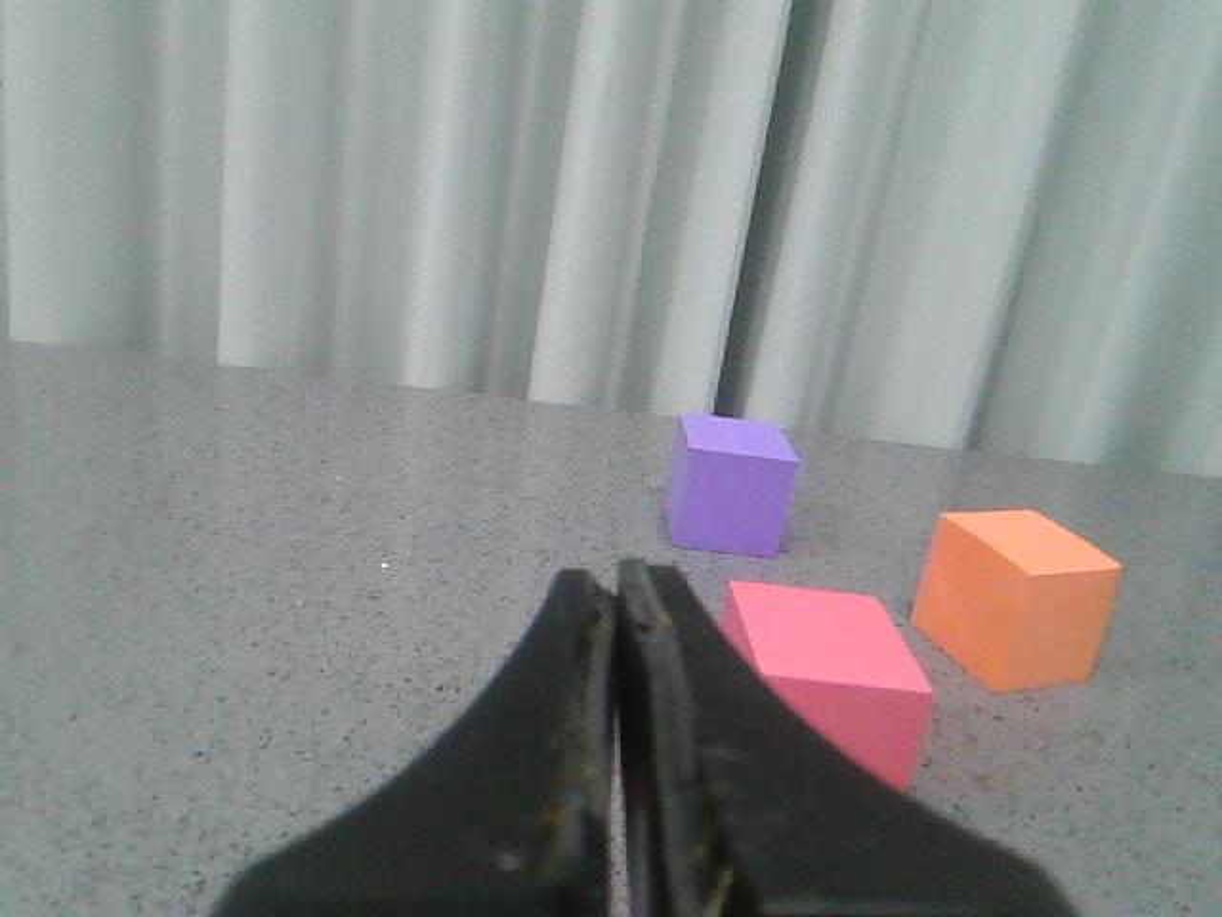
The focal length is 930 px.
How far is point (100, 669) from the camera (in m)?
0.354
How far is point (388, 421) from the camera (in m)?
0.637
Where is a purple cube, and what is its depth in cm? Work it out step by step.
Location: (730, 484)
Edges: (722, 551), (741, 419)
Span in pixels = √((741 − 722)² + (551 − 419)²) = 133 px
True span ≈ 7.8 cm
Distance from the camera = focal length × true span ÷ span in pixels = 930 × 7.8 ÷ 133 = 54.5 cm
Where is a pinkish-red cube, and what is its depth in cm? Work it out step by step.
Location: (831, 673)
Edges: (764, 583), (923, 742)
Span in pixels = √((923 − 764)² + (742 − 583)²) = 225 px
True span ≈ 7.8 cm
Distance from the camera = focal length × true span ÷ span in pixels = 930 × 7.8 ÷ 225 = 32.2 cm
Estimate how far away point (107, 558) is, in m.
0.426
